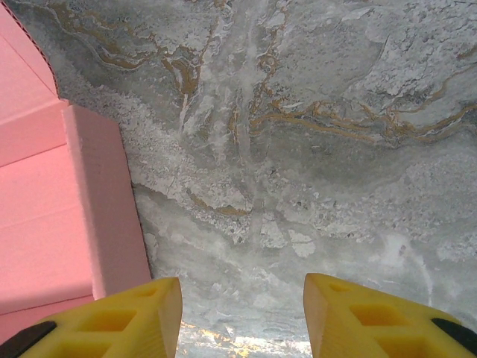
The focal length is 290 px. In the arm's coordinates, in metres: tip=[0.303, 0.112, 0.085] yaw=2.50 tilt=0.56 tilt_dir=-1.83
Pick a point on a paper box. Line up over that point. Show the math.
Paper box: at (71, 244)
Spot straight below the gripper: (270, 251)
Gap right in the picture ≈ -0.127 m
Gap up in the picture ≈ 0.003 m
Picture right, in the arm's axes = (cos(yaw), sin(yaw)) = (cos(2.50), sin(2.50)) = (-0.801, 0.598)
Picture up, in the arm's axes = (-sin(yaw), cos(yaw)) = (-0.598, -0.801)
Move = gap right × picture right + gap up × picture up = -0.127 × (-0.801, 0.598) + 0.003 × (-0.598, -0.801) = (0.100, -0.078) m
Target = tip + move = (0.303, 0.112) + (0.100, -0.078) = (0.403, 0.034) m
Length of the move = √(0.100² + (-0.078)²) = 0.127 m
Lined up already (within 0.02 m)? 0.127 ≥ 0.02, so no
